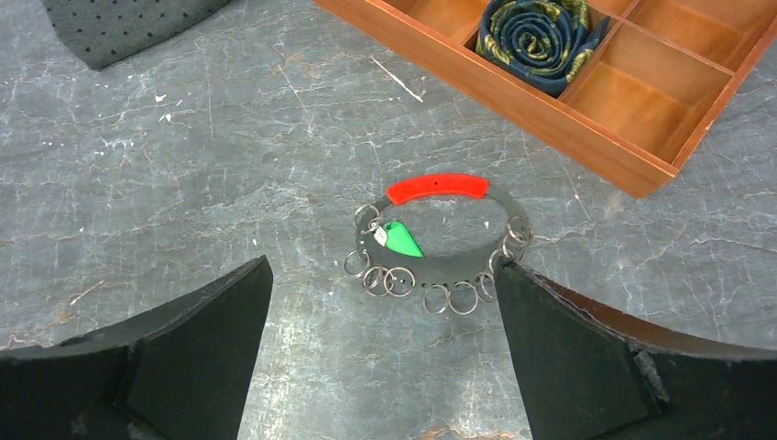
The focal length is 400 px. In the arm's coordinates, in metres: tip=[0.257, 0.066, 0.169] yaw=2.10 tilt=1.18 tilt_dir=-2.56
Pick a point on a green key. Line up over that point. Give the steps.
Green key: at (400, 243)
Going straight down, the gripper lands at: (411, 302)
Offset right in the picture ≈ -0.007 m
Offset up in the picture ≈ 0.046 m
Picture right, in the arm's axes = (cos(yaw), sin(yaw)) = (cos(2.10), sin(2.10)) = (-0.505, 0.863)
Picture up, in the arm's axes = (-sin(yaw), cos(yaw)) = (-0.863, -0.505)
Move = offset right × picture right + offset up × picture up = -0.007 × (-0.505, 0.863) + 0.046 × (-0.863, -0.505) = (-0.036, -0.029) m
New position = tip + move = (0.257, 0.066) + (-0.036, -0.029) = (0.221, 0.037) m
Distance to move = √((-0.036)² + (-0.029)²) = 0.046 m
Lined up before moving (within 0.02 m)? 0.046 ≥ 0.02, so no
